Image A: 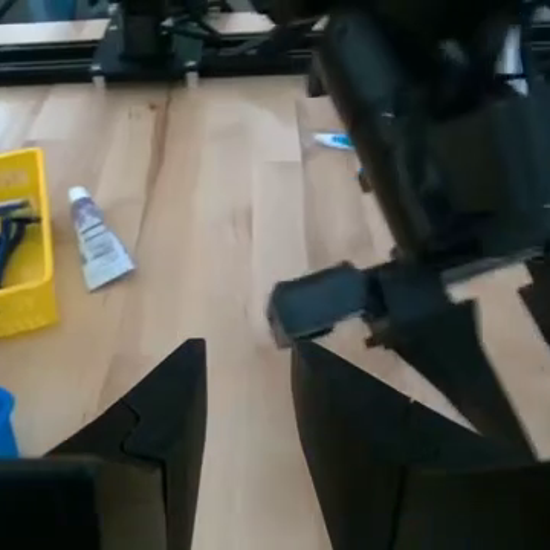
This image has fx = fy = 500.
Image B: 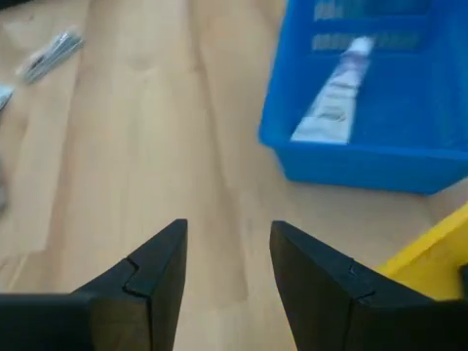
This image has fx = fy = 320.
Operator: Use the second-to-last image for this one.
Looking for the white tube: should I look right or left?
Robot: left
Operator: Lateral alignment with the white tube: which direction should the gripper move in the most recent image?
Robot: right
